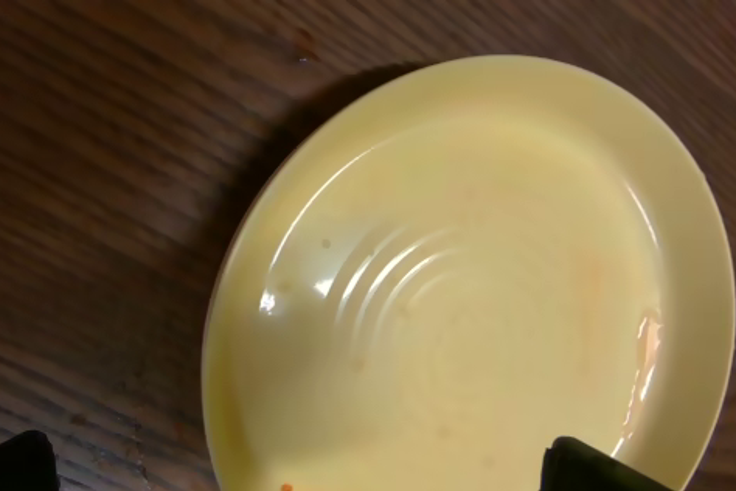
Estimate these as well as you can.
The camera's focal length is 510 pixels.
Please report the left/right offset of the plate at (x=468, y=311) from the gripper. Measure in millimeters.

59mm to the right

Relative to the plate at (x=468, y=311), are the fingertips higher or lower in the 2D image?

Lower

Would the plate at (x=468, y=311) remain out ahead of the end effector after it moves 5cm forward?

Yes

